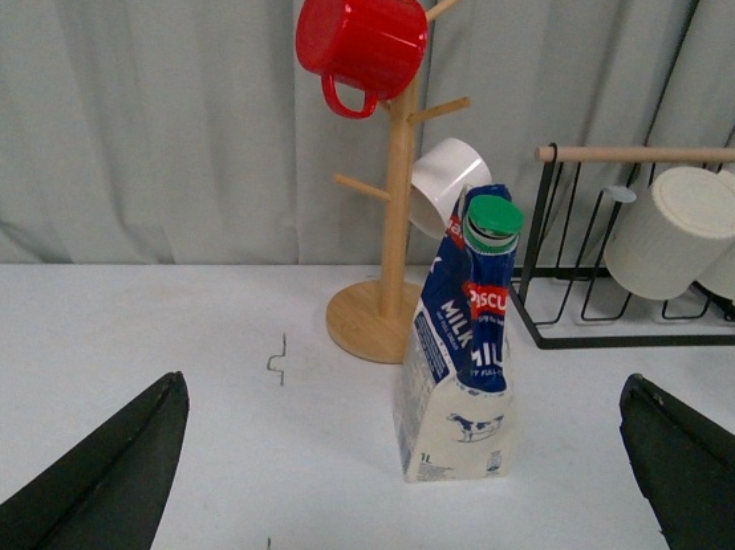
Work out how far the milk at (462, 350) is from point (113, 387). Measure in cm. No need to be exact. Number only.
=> 31
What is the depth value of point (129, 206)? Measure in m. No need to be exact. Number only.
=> 0.56
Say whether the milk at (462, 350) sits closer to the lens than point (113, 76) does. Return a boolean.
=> True
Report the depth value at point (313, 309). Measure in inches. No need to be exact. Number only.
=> 22
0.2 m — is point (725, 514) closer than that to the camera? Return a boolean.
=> True
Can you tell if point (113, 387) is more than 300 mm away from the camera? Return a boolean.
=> True
